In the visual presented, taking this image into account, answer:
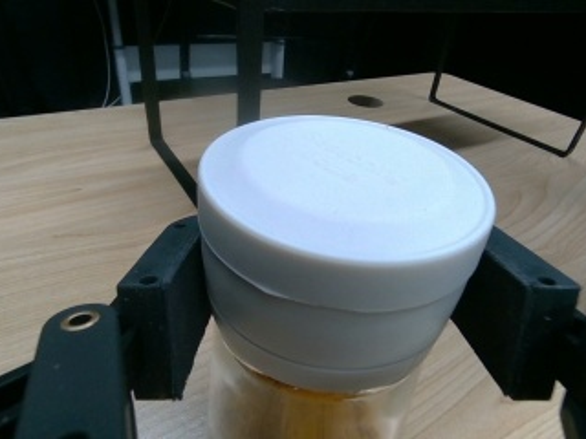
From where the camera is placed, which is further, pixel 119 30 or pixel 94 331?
pixel 119 30

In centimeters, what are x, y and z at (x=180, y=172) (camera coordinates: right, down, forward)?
(-8.3, -3.4, 29.2)

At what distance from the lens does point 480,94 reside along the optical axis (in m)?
0.53

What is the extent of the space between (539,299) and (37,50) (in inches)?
88.07

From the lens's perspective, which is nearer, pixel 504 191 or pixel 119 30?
pixel 504 191

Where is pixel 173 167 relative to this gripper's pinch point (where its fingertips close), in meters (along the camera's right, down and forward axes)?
(-0.098, -0.047, 0.184)

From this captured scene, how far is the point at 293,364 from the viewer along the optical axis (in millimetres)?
69

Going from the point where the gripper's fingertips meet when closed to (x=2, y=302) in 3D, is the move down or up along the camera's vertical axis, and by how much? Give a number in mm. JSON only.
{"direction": "down", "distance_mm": 31}

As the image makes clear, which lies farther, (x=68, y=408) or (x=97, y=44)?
(x=97, y=44)

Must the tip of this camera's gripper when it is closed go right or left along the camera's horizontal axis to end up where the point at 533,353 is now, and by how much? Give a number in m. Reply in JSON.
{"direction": "right", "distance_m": 0.035}

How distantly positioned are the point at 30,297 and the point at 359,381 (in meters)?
0.18

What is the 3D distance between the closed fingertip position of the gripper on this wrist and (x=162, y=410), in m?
0.09

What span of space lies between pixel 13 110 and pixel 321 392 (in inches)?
90.87

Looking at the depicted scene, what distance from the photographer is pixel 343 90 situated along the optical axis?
0.50 metres

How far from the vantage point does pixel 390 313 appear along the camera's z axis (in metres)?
0.06

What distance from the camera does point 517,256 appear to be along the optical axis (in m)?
0.08

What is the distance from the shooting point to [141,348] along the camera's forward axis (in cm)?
7.0

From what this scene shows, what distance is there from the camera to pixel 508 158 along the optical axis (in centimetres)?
37.0

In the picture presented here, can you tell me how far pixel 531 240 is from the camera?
10.49 inches

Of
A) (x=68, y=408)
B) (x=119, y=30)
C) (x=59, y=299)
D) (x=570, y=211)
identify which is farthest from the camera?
(x=119, y=30)

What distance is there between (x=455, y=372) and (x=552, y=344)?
119 mm

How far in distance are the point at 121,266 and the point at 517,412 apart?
0.644 ft

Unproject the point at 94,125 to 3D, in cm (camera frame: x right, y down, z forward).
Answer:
(-17.4, -8.2, 34.4)

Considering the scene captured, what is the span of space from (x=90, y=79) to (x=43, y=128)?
1.90m

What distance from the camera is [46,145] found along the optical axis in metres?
0.31

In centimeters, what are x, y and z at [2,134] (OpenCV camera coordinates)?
(-23.2, -6.8, 31.2)

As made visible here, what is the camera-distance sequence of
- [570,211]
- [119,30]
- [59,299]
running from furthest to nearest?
1. [119,30]
2. [570,211]
3. [59,299]
